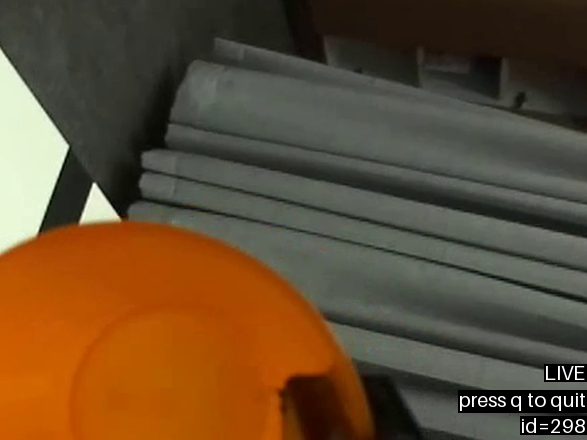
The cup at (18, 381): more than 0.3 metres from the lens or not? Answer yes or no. No
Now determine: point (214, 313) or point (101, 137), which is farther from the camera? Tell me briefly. Point (101, 137).
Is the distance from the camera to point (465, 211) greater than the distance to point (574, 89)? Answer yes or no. No
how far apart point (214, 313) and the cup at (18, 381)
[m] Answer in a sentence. I'd say 0.04 metres.
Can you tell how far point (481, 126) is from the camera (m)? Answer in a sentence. It's roughly 2.55 metres from the lens.
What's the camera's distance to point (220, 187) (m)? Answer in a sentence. I'd say 2.47 metres.
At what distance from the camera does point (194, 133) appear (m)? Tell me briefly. 2.57 metres, roughly.
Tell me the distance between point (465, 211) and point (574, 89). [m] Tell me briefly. Best guess: 1.61 metres.
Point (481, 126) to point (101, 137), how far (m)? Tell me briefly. Best guess: 0.94 metres.
